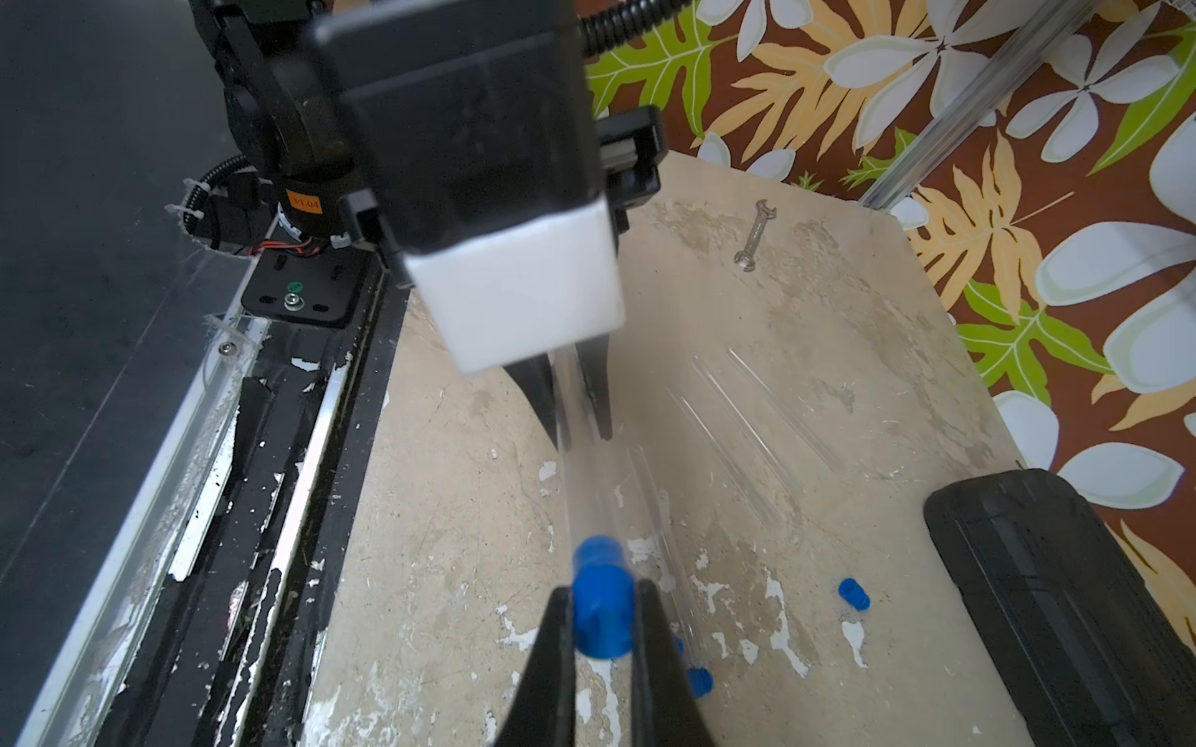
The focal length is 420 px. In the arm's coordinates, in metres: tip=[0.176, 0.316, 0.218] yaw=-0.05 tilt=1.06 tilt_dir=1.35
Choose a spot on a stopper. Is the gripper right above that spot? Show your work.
Stopper: at (601, 614)
Spot straight below the gripper: (598, 611)
Error right in the image ≈ -0.003 m
Error up in the image ≈ -0.002 m
Image right, in the arm's axes = (cos(yaw), sin(yaw)) = (cos(-0.05), sin(-0.05)) = (0.999, -0.050)
Image up, in the arm's axes = (-sin(yaw), cos(yaw)) = (0.050, 0.999)
Move = error right × image right + error up × image up = -0.003 × (0.999, -0.050) + (-0.002) × (0.050, 0.999) = (-0.003, -0.002) m
Target = tip + move = (0.176, 0.316) + (-0.003, -0.002) = (0.173, 0.314) m
Distance to move = √((-0.003)² + (-0.002)²) = 0.004 m
Lined up (within 0.02 m)? 0.004 < 0.02, so yes
